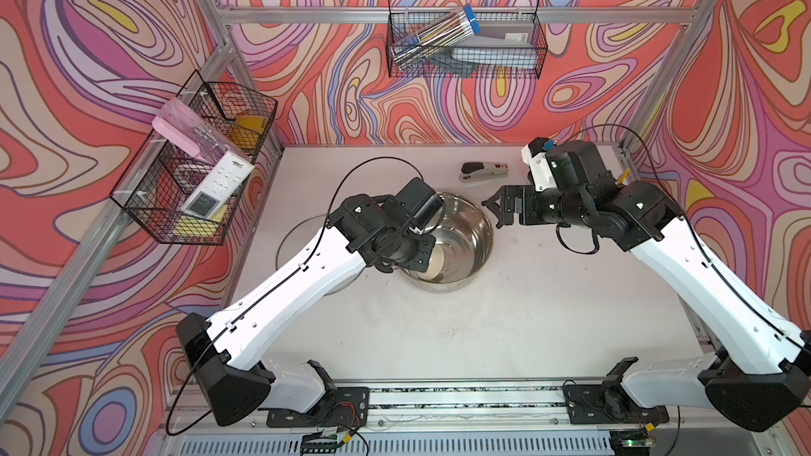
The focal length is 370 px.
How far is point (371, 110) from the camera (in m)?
1.16
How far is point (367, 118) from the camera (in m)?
1.18
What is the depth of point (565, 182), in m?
0.52
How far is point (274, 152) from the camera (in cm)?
124.1
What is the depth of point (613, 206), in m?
0.46
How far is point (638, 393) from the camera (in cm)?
62.6
